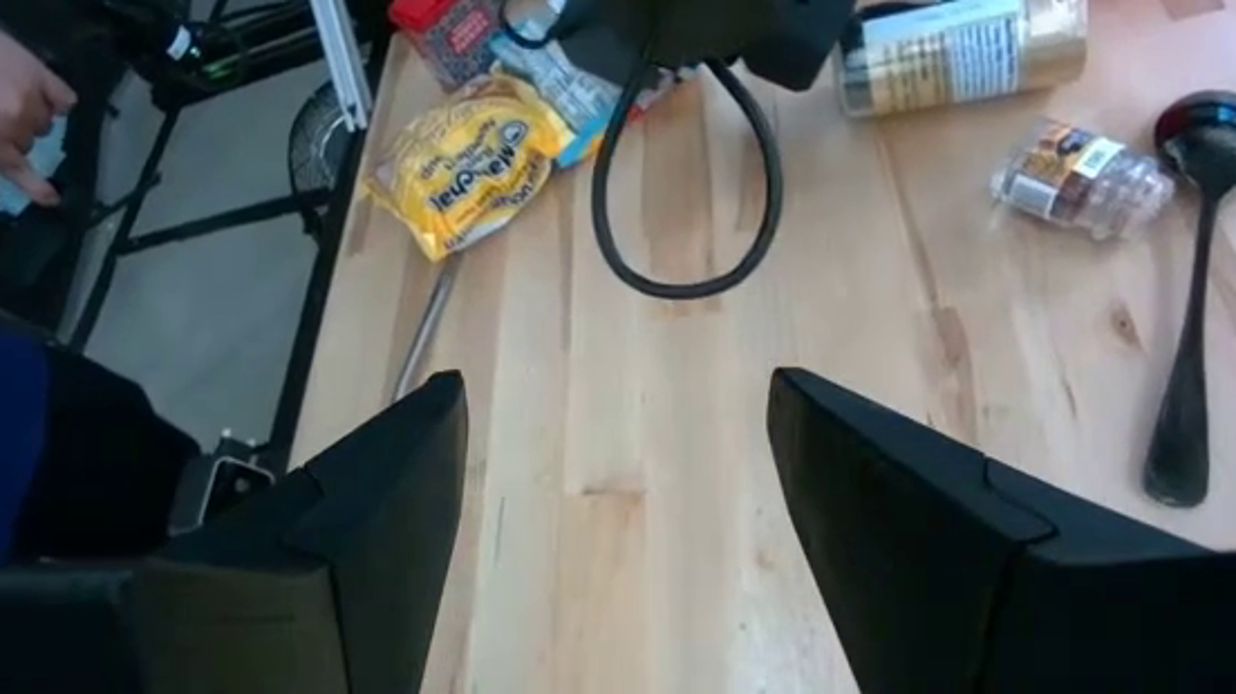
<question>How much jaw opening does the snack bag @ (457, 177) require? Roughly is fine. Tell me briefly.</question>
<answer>Probably around 12 cm.</answer>
